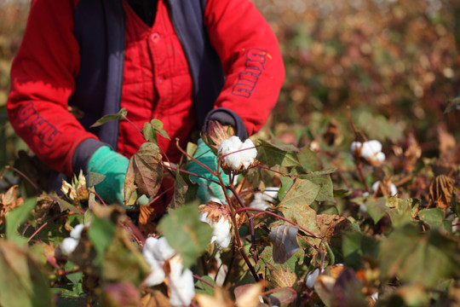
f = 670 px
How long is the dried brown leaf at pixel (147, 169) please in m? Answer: 0.10 m.
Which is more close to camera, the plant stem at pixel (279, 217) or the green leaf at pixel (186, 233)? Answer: The green leaf.
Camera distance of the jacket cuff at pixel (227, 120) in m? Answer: 1.44 m.
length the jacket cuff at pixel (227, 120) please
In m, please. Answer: 0.09 m.
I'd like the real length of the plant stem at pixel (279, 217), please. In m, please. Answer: 0.15 m.
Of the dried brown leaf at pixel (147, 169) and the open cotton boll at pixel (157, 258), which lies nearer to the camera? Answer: The open cotton boll.
